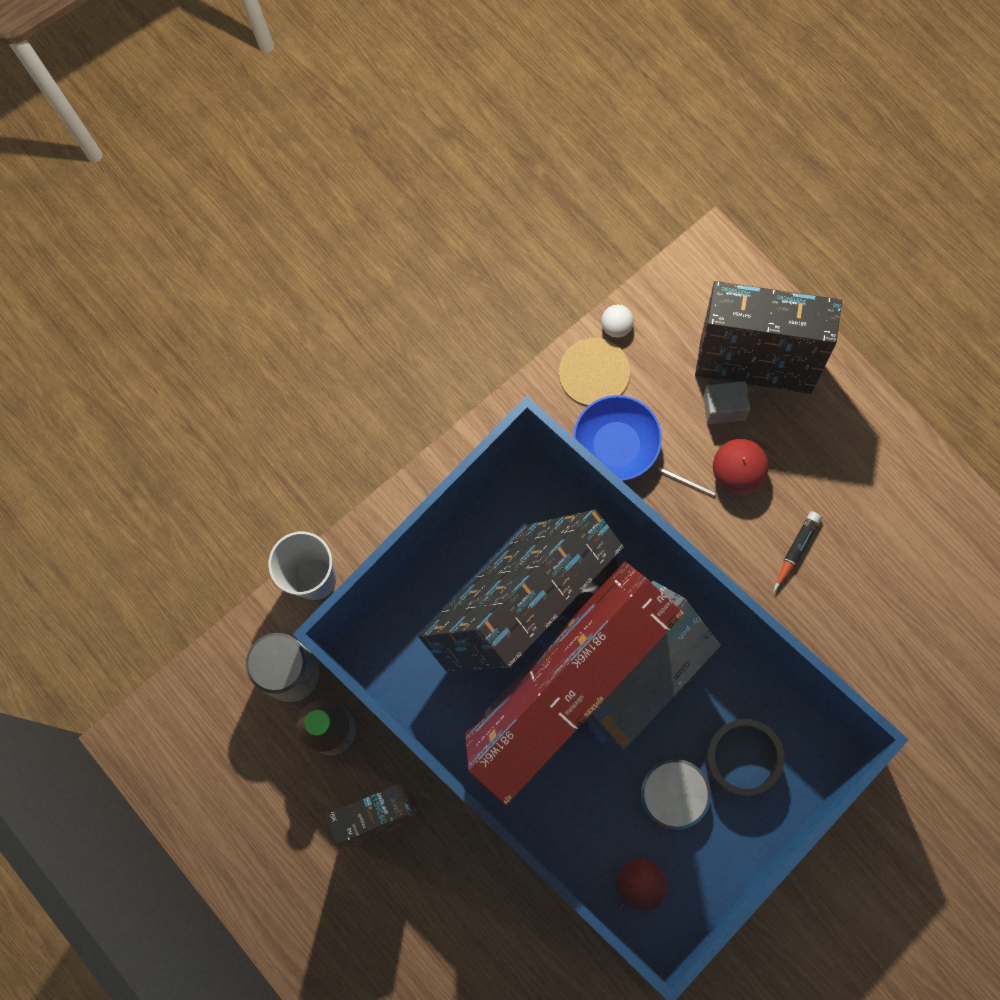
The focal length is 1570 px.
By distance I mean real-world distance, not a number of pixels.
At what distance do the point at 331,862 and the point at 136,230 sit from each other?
1396 millimetres

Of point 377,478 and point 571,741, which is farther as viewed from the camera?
point 377,478

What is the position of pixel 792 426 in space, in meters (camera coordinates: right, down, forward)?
(0.382, -0.096, 2.050)

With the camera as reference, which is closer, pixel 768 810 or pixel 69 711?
pixel 768 810

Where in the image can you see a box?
(567, 681)

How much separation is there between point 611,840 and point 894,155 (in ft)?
4.891

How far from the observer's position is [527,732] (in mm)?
1661

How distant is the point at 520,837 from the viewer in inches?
76.58

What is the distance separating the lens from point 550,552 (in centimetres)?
183.2

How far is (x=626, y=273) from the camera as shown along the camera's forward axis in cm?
280.9

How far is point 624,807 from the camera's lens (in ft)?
6.389

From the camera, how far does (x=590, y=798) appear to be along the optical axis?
76.84 inches

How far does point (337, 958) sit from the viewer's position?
75.81 inches

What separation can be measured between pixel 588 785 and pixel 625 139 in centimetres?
136.9

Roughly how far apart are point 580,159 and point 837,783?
1.366m

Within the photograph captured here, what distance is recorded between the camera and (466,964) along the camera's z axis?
75.47 inches

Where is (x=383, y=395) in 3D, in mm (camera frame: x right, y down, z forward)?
(-206, -185, 2779)

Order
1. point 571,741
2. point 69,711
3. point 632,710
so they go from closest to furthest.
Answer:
1. point 632,710
2. point 571,741
3. point 69,711
